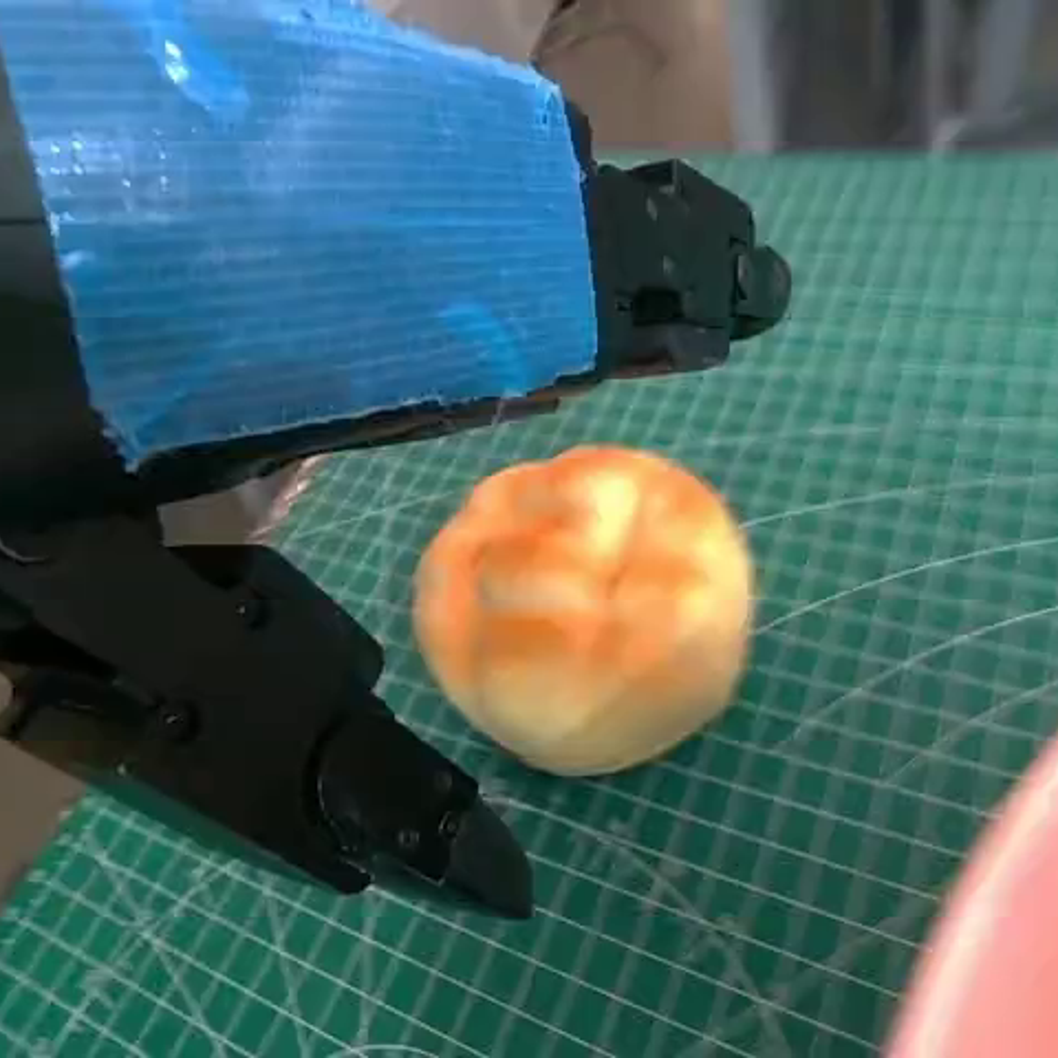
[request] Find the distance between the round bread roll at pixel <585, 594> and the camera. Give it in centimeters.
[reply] The depth is 18.0 centimeters.
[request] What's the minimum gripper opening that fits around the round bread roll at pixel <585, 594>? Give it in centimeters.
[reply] The round bread roll at pixel <585, 594>: about 7.6 centimeters.
